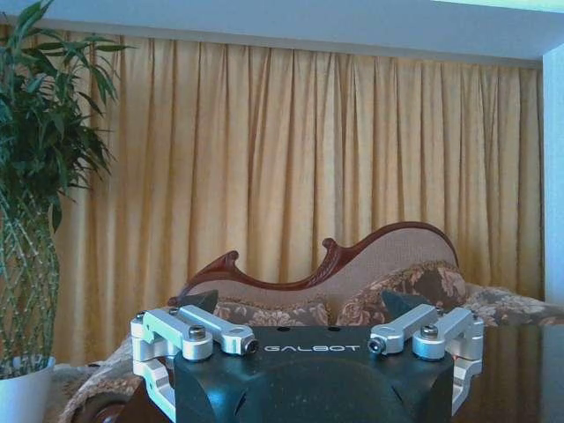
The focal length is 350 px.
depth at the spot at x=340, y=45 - 2.50 metres
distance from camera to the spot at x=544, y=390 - 0.53 metres
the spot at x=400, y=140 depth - 2.68 metres
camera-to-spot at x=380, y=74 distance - 2.67 metres
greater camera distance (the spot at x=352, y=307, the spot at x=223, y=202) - The spot at x=223, y=202
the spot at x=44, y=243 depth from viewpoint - 1.74 metres
